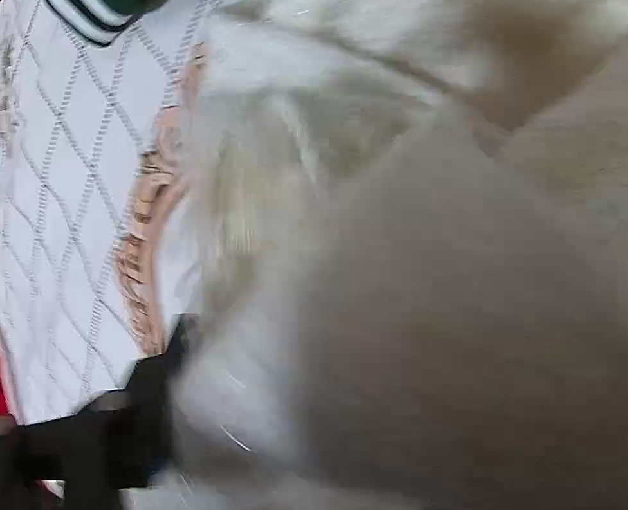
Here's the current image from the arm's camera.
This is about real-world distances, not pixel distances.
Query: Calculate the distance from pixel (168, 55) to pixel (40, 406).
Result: ~43 cm
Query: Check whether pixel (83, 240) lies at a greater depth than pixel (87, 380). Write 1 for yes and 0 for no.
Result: 0
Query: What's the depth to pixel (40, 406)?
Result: ~37 cm
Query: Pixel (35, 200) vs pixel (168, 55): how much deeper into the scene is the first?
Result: ~7 cm
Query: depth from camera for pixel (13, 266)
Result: ~31 cm
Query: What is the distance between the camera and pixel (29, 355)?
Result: ~34 cm
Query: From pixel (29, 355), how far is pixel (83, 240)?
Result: ~21 cm
